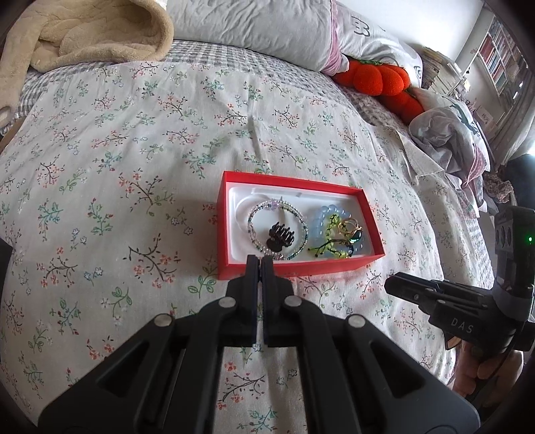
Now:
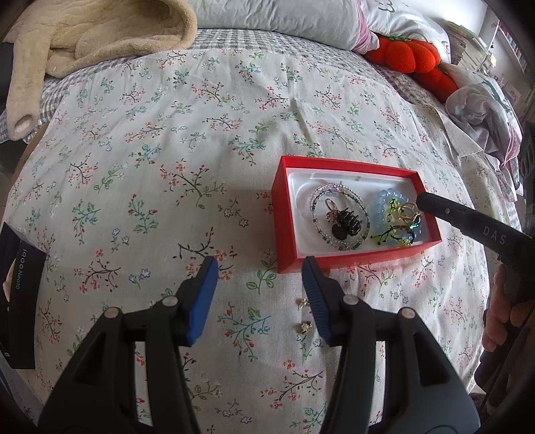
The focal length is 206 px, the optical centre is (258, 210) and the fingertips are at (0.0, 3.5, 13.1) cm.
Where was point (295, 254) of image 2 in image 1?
[225, 259]
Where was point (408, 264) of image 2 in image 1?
[352, 277]
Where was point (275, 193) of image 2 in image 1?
[218, 206]
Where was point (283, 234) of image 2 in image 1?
[220, 243]
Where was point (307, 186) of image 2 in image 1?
[248, 200]
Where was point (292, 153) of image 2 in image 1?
[240, 169]
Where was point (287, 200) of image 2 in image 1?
[225, 212]
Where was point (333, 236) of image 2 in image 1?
[267, 246]
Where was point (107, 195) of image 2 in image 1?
[70, 196]
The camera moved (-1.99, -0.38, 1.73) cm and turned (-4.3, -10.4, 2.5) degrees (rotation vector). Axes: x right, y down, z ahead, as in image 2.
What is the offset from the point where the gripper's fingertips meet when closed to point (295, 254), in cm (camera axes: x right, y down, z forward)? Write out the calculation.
Same point in image 1: (225, 259)
Lens distortion: small
Without the rotation = (225, 259) rotated by (4.3, 10.4, -2.5) degrees = (265, 243)
Parallax in x = 265 - 295 = -30 px
Pixels from centre = 265 - 258 = 7 px
Depth = (focal length * move right - pixels from centre * move ahead) / parallax = (206 * (-1.99) - 7 * 1.73) / (-30) = (-409.94 - 12.11) / (-30) = -422.05 / (-30) = 14.1 cm
Right of the camera = (x - centre x) * depth / focal length = (295 - 258) * 14.1 / 206 = 2.5 cm
Down from the camera = (y - centre y) * depth / focal length = (254 - 210) * 14.1 / 206 = 3.0 cm
Offset = (right, down, depth) - fingertips = (2.5, 3.0, 14.1) - (0.0, 3.5, 13.1) = (2.5, -0.5, 1.0) cm
Between the fingers? maybe
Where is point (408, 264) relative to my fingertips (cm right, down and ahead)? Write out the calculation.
Same point in image 1: (352, 277)
Lens distortion: too large to triangulate
Depth: about 19.5 cm
Right of the camera: about 18.3 cm
Down from the camera: about 6.6 cm
Offset = (right, down, depth) - fingertips = (18.3, 6.6, 19.5) - (0.0, 3.5, 13.1) = (18.3, 3.1, 6.4) cm
Between the fingers? no
